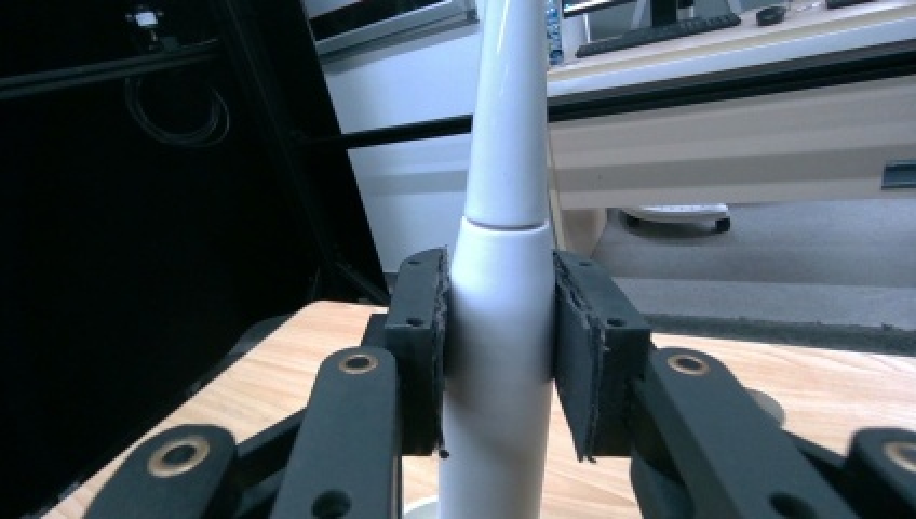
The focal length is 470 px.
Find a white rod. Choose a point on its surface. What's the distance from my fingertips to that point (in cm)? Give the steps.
Where the fingertips would meet: pixel (494, 286), depth ≈ 11.2 cm
White rod: pixel (500, 327), depth ≈ 8.8 cm
Forward = object depth - fingertip depth = 8.8 - 11.2 = -2.4 cm
Right of the fingertips ≈ -0.1 cm
Down from the fingertips ≈ 0.6 cm
Distance = sqrt(forward^2 + right^2 + down^2) = sqrt((-2.4)^2 + (-0.1)^2 + 0.6^2) = 2.5 cm
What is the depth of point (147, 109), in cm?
105.5
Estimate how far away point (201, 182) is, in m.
1.168
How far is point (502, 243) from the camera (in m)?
0.085
